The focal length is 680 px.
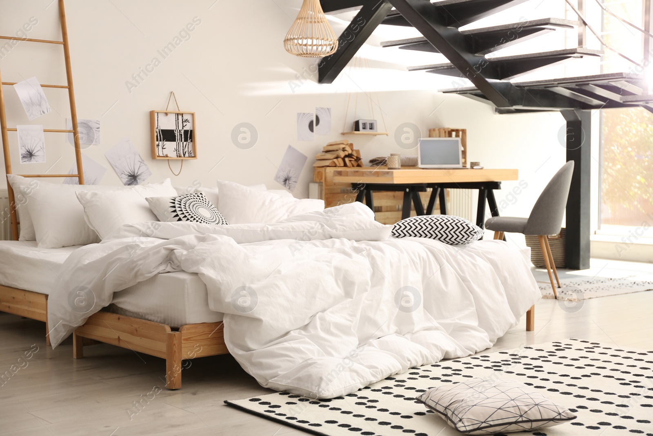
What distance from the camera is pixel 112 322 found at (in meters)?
2.88

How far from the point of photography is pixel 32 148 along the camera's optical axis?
4.27 metres

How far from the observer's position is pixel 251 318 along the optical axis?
100.0 inches

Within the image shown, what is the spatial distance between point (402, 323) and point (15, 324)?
242 centimetres

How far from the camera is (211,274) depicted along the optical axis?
99.0 inches

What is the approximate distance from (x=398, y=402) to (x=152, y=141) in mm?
3095

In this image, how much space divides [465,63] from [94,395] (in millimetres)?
3337

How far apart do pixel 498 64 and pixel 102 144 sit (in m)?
2.85

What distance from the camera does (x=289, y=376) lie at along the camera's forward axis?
8.01 ft

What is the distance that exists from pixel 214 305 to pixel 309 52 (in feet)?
8.47

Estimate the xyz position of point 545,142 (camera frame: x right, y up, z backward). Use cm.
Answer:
(232, 79, -722)

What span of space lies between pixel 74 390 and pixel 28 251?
1301 mm

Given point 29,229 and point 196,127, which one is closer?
point 29,229

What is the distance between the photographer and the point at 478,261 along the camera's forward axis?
11.0ft

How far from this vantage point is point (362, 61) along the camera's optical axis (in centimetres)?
595

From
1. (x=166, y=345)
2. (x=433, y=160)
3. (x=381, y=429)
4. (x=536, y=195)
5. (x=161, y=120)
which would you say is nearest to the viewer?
(x=381, y=429)

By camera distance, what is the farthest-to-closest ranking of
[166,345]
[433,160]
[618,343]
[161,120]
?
[433,160], [161,120], [618,343], [166,345]

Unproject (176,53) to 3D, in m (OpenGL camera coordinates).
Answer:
(-1.07, 1.17, -4.88)

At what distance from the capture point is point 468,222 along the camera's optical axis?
345 centimetres

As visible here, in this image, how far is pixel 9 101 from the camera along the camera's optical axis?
13.8 feet

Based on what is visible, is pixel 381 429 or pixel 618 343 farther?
pixel 618 343

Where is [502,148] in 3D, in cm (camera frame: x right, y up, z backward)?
(177, 70, -688)

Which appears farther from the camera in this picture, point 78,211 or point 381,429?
point 78,211
